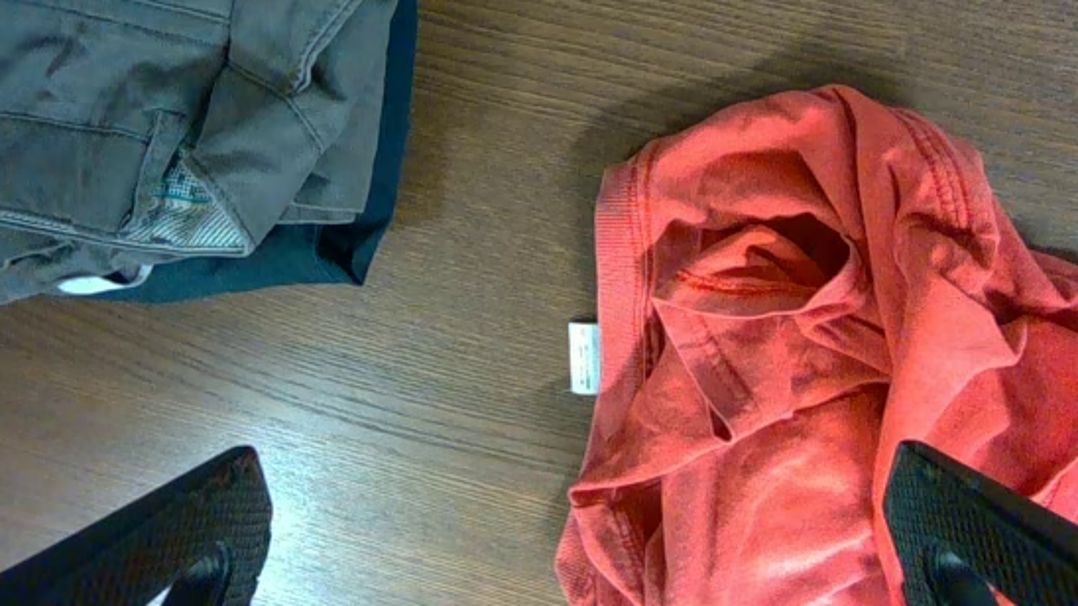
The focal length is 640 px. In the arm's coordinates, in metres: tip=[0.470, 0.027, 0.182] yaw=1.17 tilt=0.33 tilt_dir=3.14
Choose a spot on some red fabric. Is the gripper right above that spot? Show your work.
Red fabric: pixel (840, 319)
Going straight down, the gripper lands at: (635, 276)
Error right in the image ≈ 0.081 m
Error up in the image ≈ -0.015 m
Image right, in the arm's axes = (cos(yaw), sin(yaw)) = (cos(1.17), sin(1.17)) = (0.390, 0.921)
Image up, in the arm's axes = (-sin(yaw), cos(yaw)) = (-0.921, 0.390)
Move = error right × image right + error up × image up = 0.081 × (0.390, 0.921) + (-0.015) × (-0.921, 0.390) = (0.045, 0.069) m
New position = tip + move = (0.470, 0.027) + (0.045, 0.069) = (0.515, 0.096) m
Distance to move = √(0.045² + 0.069²) = 0.082 m
Lined up (within 0.02 m)? 0.082 ≥ 0.02, so no
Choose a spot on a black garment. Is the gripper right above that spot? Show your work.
Black garment: pixel (307, 252)
Going straight down, the gripper lands at: (635, 276)
Error right in the image ≈ -0.124 m
Error up in the image ≈ 0.010 m
Image right, in the arm's axes = (cos(yaw), sin(yaw)) = (cos(1.17), sin(1.17)) = (0.390, 0.921)
Image up, in the arm's axes = (-sin(yaw), cos(yaw)) = (-0.921, 0.390)
Move = error right × image right + error up × image up = -0.124 × (0.390, 0.921) + 0.010 × (-0.921, 0.390) = (-0.058, -0.110) m
New position = tip + move = (0.470, 0.027) + (-0.058, -0.110) = (0.412, -0.083) m
Distance to move = √((-0.058)² + (-0.110)²) = 0.124 m
Lined up (within 0.02 m)? 0.124 ≥ 0.02, so no
